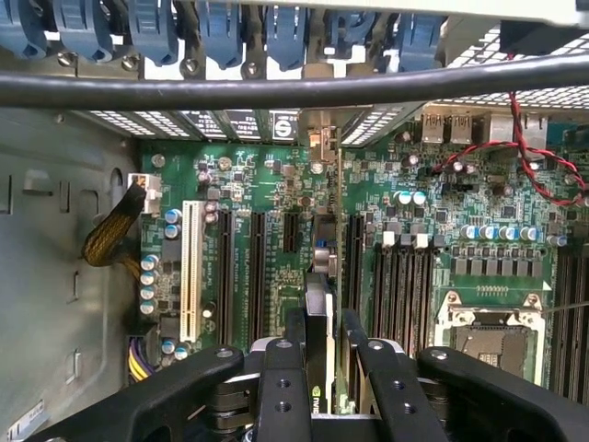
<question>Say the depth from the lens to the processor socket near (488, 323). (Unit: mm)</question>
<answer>about 241 millimeters</answer>
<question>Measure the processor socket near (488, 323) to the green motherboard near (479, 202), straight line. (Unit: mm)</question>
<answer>about 82 millimeters</answer>
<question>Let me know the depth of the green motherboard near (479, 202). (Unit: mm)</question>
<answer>about 238 millimeters</answer>
